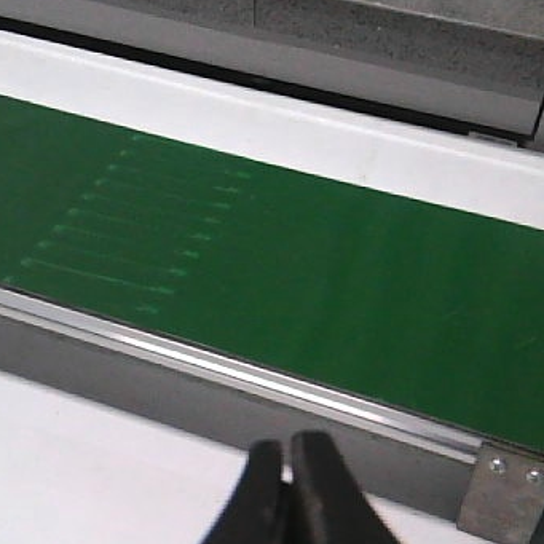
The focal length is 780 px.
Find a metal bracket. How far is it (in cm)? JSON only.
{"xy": [514, 480], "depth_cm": 33.8}
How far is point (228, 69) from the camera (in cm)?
64.7
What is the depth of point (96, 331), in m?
0.38
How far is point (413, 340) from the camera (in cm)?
37.0
